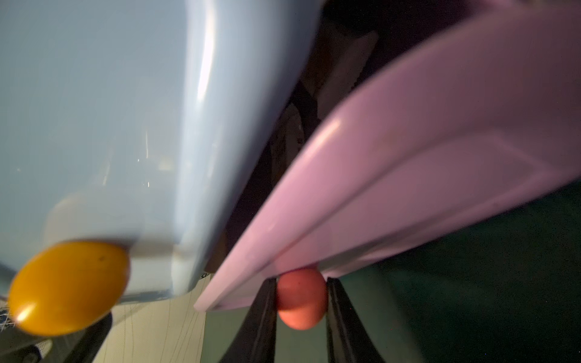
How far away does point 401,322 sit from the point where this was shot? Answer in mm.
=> 89 millimeters
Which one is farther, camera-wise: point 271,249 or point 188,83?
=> Point 271,249
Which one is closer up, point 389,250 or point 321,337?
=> Point 389,250
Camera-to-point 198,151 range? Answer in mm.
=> 47 millimeters
